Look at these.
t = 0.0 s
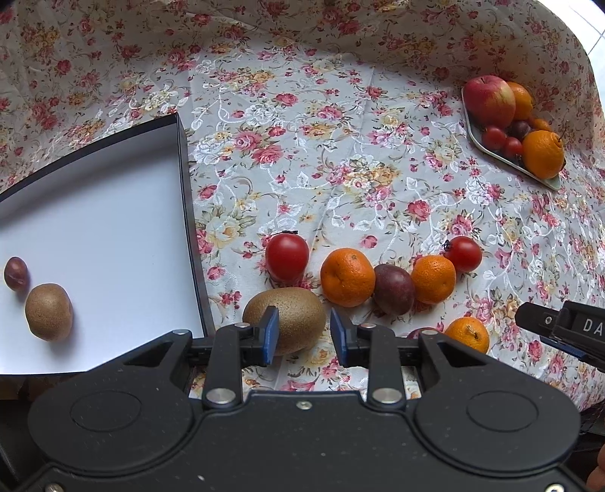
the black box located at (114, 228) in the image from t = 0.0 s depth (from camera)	21.9 cm
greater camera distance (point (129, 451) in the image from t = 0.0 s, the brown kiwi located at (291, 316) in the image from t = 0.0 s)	The brown kiwi located at (291, 316) in the image from t = 0.0 s
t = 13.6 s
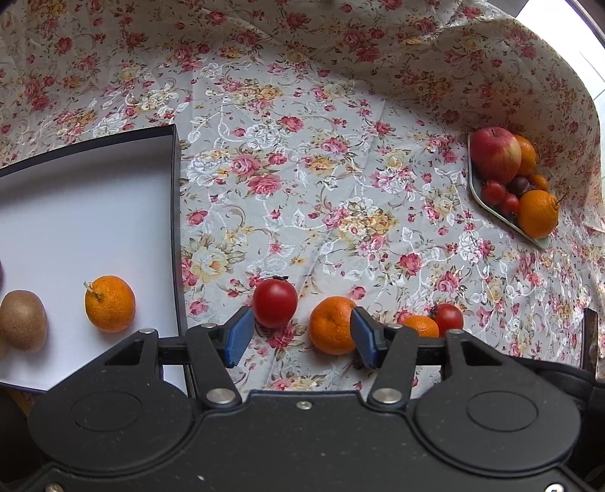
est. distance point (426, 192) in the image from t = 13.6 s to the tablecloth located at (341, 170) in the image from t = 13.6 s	10.2 cm
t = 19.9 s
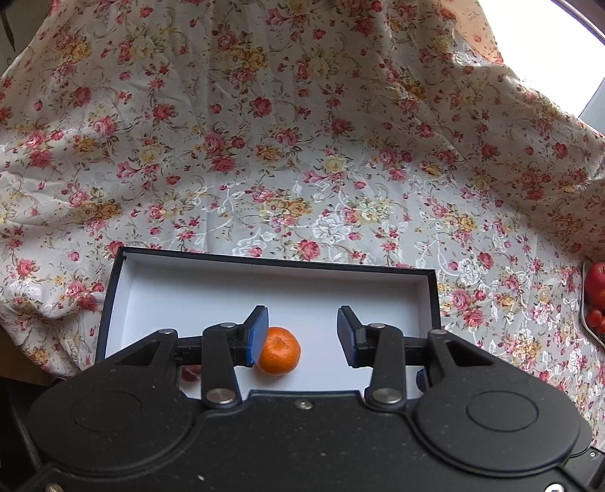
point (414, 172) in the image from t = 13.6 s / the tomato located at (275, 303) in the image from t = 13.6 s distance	21.6 cm
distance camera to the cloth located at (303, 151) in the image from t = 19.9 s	35.3 cm
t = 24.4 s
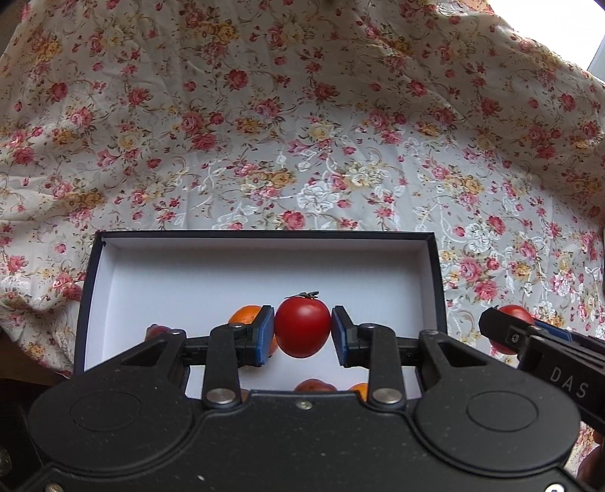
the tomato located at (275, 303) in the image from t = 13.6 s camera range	19.2 cm
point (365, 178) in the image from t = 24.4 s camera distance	29.8 cm
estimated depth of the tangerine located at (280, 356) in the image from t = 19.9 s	21.8 cm
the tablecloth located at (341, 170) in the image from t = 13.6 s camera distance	27.3 cm
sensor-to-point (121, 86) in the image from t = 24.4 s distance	23.3 cm
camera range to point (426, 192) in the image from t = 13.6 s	29.0 cm
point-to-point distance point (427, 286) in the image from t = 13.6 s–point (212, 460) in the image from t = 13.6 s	24.9 cm
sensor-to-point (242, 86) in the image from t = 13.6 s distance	29.1 cm
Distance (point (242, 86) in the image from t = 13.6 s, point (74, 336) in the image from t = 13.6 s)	31.4 cm
